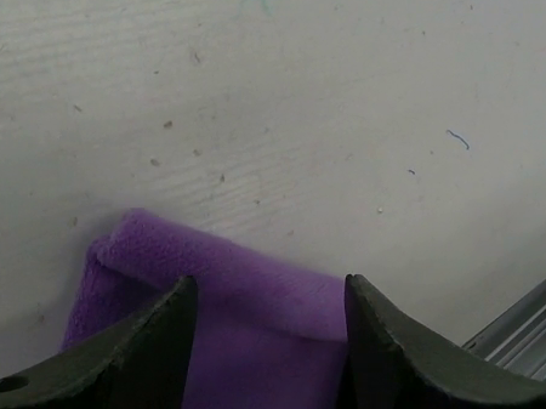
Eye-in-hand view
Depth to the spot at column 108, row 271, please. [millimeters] 172 millimeters
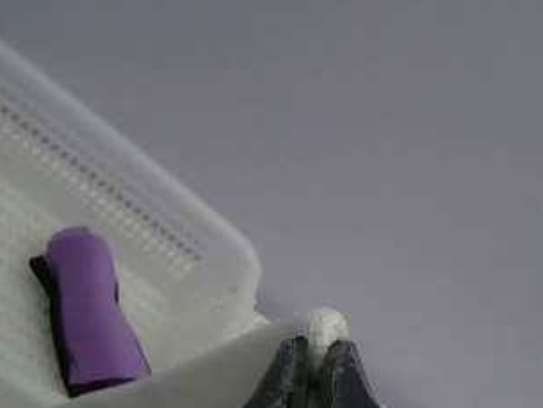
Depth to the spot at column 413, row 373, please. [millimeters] 839 millimeters
